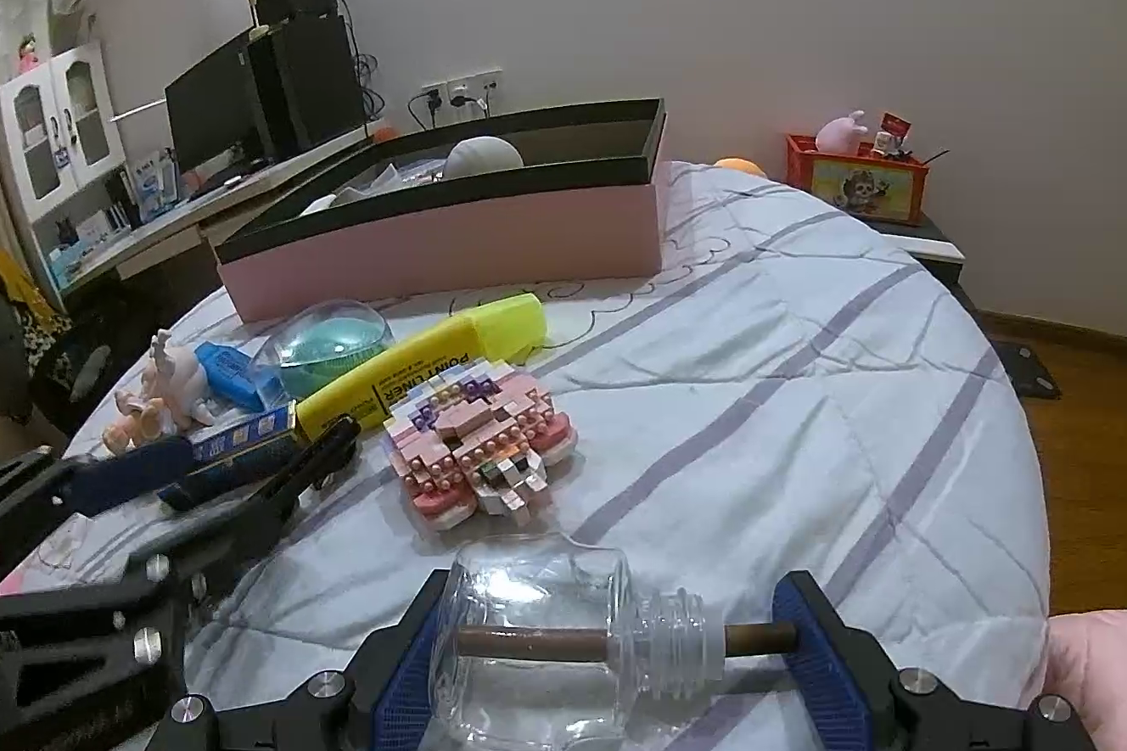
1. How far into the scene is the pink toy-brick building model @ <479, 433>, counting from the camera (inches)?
5.5
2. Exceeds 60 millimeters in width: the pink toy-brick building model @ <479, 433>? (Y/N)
N
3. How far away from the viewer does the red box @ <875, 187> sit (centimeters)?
100.2
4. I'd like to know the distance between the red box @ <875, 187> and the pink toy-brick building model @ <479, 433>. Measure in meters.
1.226
